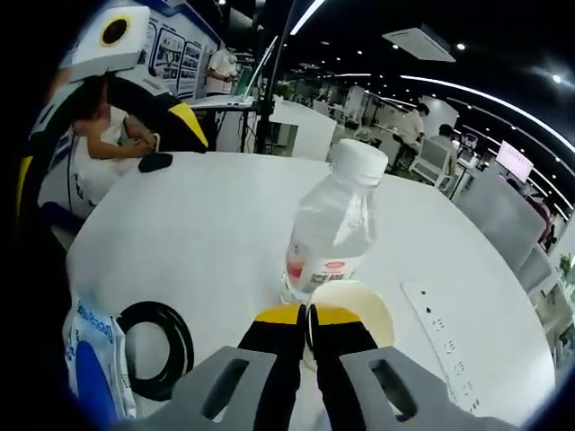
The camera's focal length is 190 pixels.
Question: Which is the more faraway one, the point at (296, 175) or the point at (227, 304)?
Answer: The point at (296, 175).

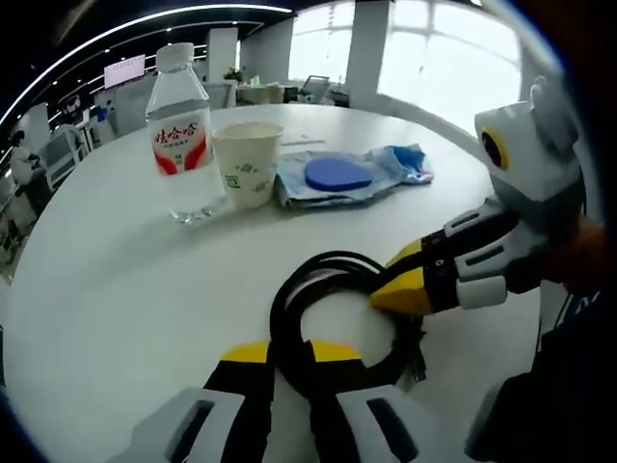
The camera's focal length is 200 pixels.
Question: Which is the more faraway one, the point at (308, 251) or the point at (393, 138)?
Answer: The point at (393, 138).

